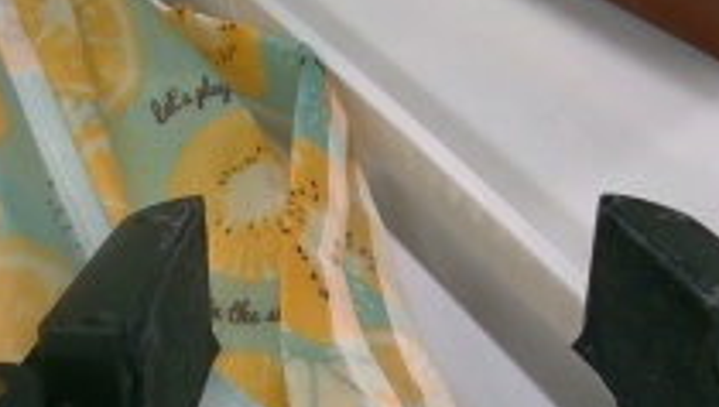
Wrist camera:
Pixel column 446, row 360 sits 18.3 centimeters from the camera.
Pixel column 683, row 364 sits 8.1 centimeters from the camera.
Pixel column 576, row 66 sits 21.8 centimeters from the camera.
